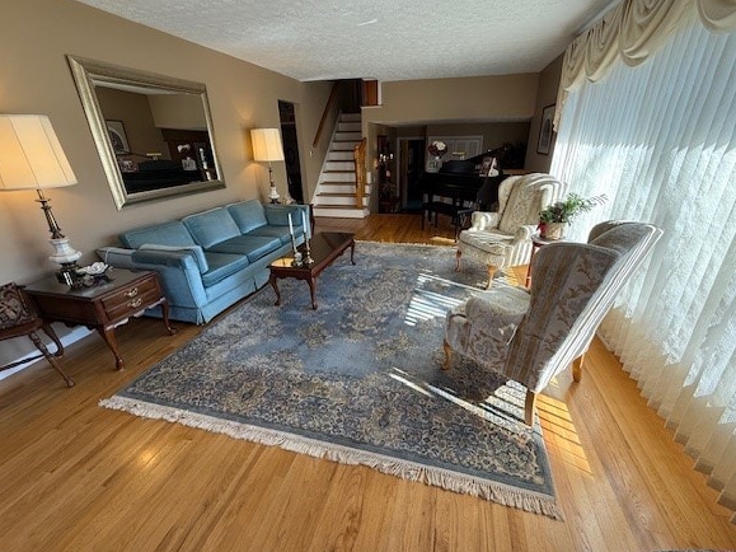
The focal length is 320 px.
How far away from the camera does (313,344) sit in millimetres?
2474

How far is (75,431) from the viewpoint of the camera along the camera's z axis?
1.80 m

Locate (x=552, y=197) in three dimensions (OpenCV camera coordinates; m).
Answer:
(1.91, -0.80, 3.26)

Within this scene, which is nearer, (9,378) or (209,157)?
(9,378)

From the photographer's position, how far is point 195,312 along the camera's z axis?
2.74 meters

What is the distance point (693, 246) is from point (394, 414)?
5.91ft

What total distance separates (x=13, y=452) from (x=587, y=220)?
4397 millimetres

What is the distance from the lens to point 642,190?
2107mm

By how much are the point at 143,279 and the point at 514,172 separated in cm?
532

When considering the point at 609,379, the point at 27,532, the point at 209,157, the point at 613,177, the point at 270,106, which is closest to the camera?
the point at 27,532

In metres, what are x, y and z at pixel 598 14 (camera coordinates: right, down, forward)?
(2.03, -2.29, 2.79)

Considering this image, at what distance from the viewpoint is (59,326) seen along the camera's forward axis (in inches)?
101

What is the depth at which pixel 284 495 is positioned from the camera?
142cm

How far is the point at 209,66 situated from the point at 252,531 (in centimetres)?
442

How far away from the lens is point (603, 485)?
4.60 feet

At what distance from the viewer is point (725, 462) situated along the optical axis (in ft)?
4.30

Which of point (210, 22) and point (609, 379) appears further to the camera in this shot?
point (210, 22)

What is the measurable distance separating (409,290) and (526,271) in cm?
150

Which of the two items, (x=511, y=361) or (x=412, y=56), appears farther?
(x=412, y=56)

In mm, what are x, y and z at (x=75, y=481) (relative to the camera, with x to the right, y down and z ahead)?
(-1360, 960, 1530)

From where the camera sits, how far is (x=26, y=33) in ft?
7.46

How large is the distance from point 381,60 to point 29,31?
137 inches

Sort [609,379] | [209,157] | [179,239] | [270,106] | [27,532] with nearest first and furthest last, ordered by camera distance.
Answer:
[27,532] < [609,379] < [179,239] < [209,157] < [270,106]
